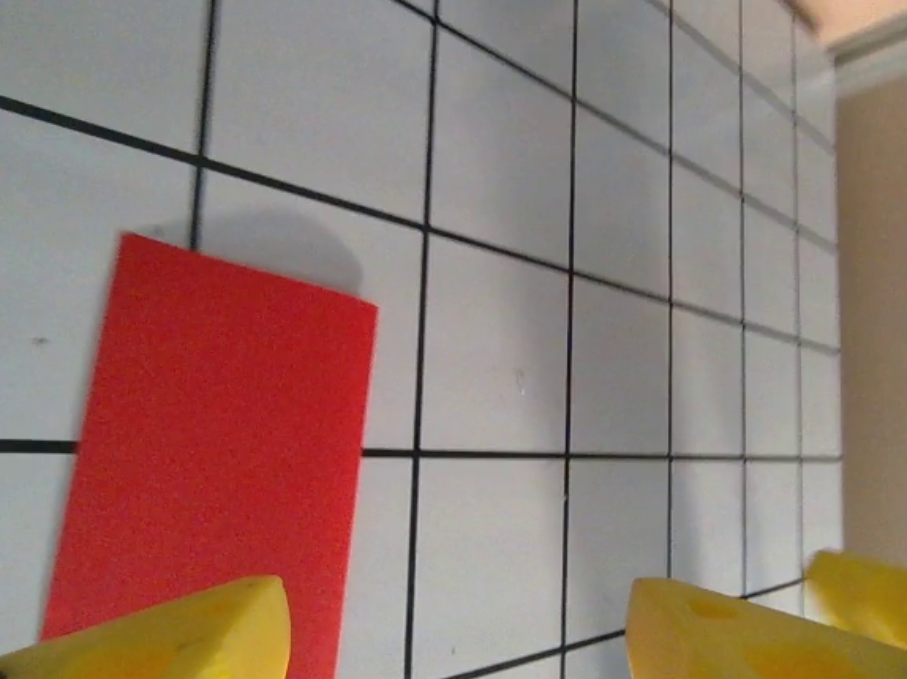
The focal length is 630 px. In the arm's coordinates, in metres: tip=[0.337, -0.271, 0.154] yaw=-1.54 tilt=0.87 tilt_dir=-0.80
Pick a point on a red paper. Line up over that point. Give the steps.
Red paper: at (218, 458)
Where the gripper would land: (160, 510)
Offset right in the picture ≈ 0.019 m
Offset up in the picture ≈ 0.016 m
Picture right, in the arm's axes = (cos(yaw), sin(yaw)) = (cos(-1.54), sin(-1.54)) = (0.031, -1.000)
Picture up, in the arm's axes = (-sin(yaw), cos(yaw)) = (1.000, 0.031)
Move = offset right × picture right + offset up × picture up = 0.019 × (0.031, -1.000) + 0.016 × (1.000, 0.031) = (0.017, -0.019) m
New position = tip + move = (0.337, -0.271) + (0.017, -0.019) = (0.354, -0.290) m
Length of the move = √(0.017² + (-0.019)²) = 0.025 m
Lined up already (within 0.02 m)? 0.025 ≥ 0.02, so no
